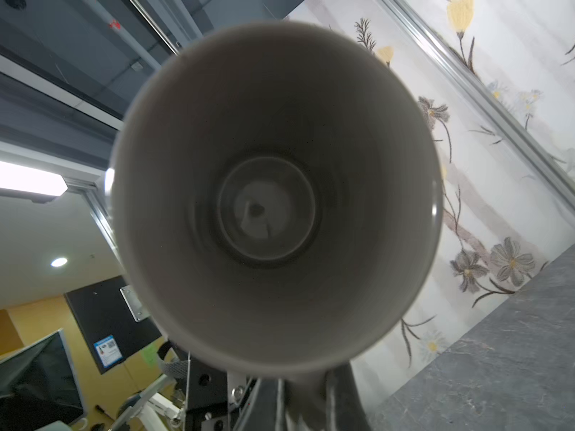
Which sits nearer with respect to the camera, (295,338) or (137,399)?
(295,338)

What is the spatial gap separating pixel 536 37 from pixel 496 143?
23.2 centimetres

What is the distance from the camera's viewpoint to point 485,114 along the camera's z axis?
60.8 cm

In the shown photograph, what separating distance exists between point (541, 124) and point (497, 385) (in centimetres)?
55.2

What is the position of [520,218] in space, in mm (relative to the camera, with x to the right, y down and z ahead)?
(606, 7, 585)

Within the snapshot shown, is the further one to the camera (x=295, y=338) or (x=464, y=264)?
(x=464, y=264)

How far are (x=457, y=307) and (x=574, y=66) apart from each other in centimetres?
53.6

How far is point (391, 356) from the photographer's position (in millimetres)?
619

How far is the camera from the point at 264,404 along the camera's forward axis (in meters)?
0.066

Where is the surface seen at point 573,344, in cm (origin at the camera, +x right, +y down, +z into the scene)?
(45.6, 19.5, 35.9)

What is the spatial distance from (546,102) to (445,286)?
0.458 m

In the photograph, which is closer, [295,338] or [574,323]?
[295,338]

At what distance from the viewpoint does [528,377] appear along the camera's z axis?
374mm

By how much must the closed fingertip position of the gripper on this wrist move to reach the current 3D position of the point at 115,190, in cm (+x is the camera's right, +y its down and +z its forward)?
(-4.2, -5.2, -4.3)

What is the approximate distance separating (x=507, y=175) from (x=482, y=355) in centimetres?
42.6

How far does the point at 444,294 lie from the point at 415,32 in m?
0.676

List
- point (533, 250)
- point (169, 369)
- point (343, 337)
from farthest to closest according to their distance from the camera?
point (533, 250) → point (169, 369) → point (343, 337)

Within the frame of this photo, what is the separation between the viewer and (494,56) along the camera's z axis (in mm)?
529

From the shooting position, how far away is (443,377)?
1.638ft

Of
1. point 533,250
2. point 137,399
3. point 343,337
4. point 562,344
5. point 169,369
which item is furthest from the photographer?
point 137,399

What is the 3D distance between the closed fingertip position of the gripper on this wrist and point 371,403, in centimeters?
68.9

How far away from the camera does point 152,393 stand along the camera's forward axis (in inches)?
31.31

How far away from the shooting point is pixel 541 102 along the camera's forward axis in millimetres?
499

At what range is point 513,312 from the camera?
0.497 meters

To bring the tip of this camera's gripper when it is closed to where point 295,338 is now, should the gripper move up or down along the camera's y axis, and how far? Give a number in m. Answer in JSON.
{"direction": "up", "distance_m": 0.017}

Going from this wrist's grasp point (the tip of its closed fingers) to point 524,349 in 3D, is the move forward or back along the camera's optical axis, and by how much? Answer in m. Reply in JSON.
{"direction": "forward", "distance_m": 0.318}

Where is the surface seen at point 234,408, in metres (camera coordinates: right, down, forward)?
(-0.033, 0.116, 0.163)
